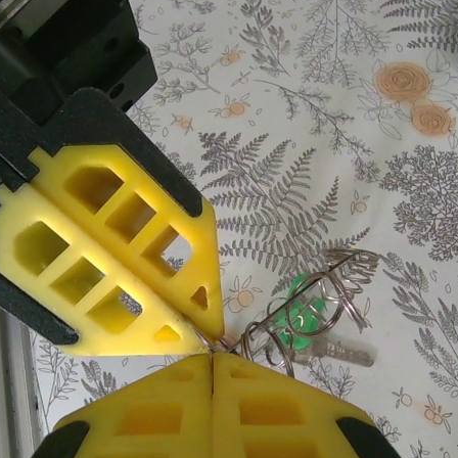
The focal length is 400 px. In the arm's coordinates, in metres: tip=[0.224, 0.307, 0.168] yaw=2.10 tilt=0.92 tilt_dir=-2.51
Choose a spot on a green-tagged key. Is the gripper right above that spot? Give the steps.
Green-tagged key: pixel (298, 320)
Where the gripper would land: (247, 404)
Gap right in the image ≈ 0.034 m
Gap up in the image ≈ 0.046 m
Image right, in the arm's axes = (cos(yaw), sin(yaw)) = (cos(2.10), sin(2.10)) = (-0.505, 0.863)
Image up, in the arm's axes = (-sin(yaw), cos(yaw)) = (-0.863, -0.505)
Move = gap right × image right + gap up × image up = 0.034 × (-0.505, 0.863) + 0.046 × (-0.863, -0.505) = (-0.057, 0.006) m
Target = tip + move = (0.224, 0.307) + (-0.057, 0.006) = (0.167, 0.313) m
Distance to move = √((-0.057)² + 0.006²) = 0.057 m
Lined up (within 0.02 m)? 0.057 ≥ 0.02, so no
